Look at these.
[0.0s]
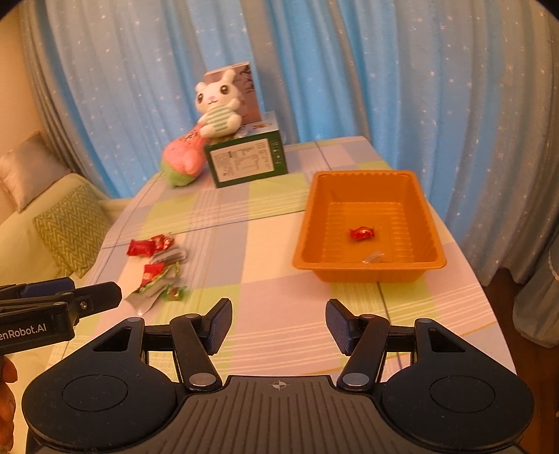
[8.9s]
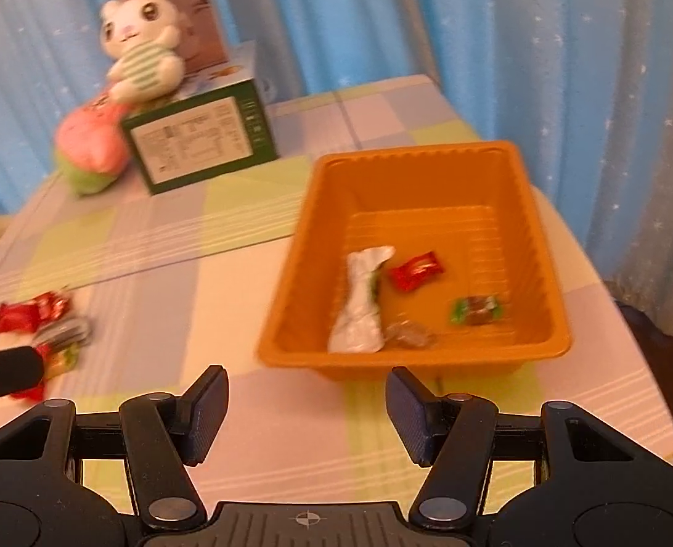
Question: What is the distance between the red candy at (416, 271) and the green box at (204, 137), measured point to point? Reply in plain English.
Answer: The distance separating the red candy at (416, 271) and the green box at (204, 137) is roughly 0.371 meters.

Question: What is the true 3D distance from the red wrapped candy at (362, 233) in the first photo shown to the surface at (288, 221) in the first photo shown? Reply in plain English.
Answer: The distance from the red wrapped candy at (362, 233) in the first photo shown to the surface at (288, 221) in the first photo shown is 0.161 meters.

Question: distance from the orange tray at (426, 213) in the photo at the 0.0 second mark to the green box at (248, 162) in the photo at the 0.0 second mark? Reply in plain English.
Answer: Measured in 3D, the distance from the orange tray at (426, 213) in the photo at the 0.0 second mark to the green box at (248, 162) in the photo at the 0.0 second mark is 0.461 meters.

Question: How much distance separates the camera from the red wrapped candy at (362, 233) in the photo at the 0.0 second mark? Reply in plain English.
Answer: From the lens, the red wrapped candy at (362, 233) in the photo at the 0.0 second mark is about 0.445 meters away.

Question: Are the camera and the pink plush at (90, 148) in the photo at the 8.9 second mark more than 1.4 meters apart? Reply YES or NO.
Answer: NO

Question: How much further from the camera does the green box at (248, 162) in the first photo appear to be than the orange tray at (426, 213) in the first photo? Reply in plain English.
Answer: The depth gap between the orange tray at (426, 213) in the first photo and the farther green box at (248, 162) in the first photo is 0.285 meters.

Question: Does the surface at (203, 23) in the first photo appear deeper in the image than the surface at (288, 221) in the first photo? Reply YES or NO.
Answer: YES

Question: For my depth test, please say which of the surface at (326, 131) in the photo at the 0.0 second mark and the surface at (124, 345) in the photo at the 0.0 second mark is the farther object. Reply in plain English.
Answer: Depth comparison of the surface at (326, 131) in the photo at the 0.0 second mark and the surface at (124, 345) in the photo at the 0.0 second mark: the farther is the surface at (326, 131) in the photo at the 0.0 second mark.

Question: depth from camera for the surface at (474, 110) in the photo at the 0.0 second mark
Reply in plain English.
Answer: The z-distance from the camera to the surface at (474, 110) in the photo at the 0.0 second mark is 0.667 meters.

